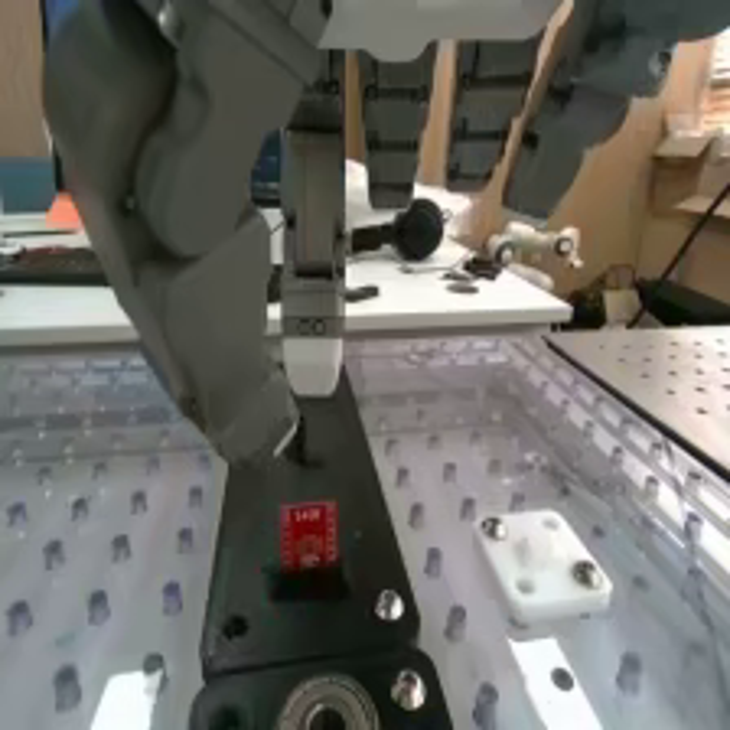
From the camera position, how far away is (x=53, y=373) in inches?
12.08

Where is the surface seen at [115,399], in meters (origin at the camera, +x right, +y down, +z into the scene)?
(-0.160, 0.017, 0.280)

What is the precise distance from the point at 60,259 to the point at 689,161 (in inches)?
122.80

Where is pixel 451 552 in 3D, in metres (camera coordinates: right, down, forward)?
(0.033, 0.058, 0.181)

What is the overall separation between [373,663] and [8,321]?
2.232 ft

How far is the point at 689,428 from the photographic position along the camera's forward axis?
0.272 m

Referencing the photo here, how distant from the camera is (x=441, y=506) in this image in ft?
0.671

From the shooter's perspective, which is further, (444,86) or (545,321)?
(444,86)

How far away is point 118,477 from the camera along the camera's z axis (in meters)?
0.215

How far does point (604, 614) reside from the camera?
0.521 ft

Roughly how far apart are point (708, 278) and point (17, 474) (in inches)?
121.59

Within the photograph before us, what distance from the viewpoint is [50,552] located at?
17.5 centimetres

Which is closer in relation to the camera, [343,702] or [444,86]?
[343,702]

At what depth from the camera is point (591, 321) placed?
2850 millimetres

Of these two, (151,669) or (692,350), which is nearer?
(151,669)

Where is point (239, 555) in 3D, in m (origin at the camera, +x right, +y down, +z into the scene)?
(-0.048, 0.053, 0.164)

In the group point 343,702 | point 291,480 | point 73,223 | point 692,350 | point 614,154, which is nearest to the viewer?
point 343,702

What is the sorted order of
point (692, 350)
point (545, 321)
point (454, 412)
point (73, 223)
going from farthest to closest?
point (73, 223)
point (545, 321)
point (692, 350)
point (454, 412)

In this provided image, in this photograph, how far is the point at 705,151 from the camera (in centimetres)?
249.3

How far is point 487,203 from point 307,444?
2.642 meters

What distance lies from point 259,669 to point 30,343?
24.16 inches

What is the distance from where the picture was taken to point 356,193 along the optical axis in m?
1.013
